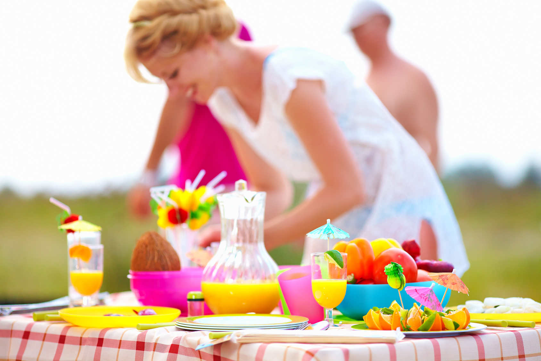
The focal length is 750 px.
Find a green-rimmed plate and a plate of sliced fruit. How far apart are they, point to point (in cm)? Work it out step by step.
Green-rimmed plate: at (432, 333), depth ≈ 130.5 cm
Plate of sliced fruit: at (420, 321), depth ≈ 132.9 cm
Gap in the image plane ≈ 2.3 cm
Depth gap = 132.9 - 130.5 = 2.4 cm
Distance = √(gap in the image plane² + depth gap²) = √(2.3² + 2.4²) = 3.3 cm
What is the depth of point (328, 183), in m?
2.210
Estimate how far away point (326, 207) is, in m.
2.184
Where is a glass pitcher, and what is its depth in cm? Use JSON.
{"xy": [241, 257], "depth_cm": 164.3}
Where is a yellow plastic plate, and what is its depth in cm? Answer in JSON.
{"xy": [116, 321], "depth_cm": 150.8}
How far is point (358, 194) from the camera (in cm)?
220.6
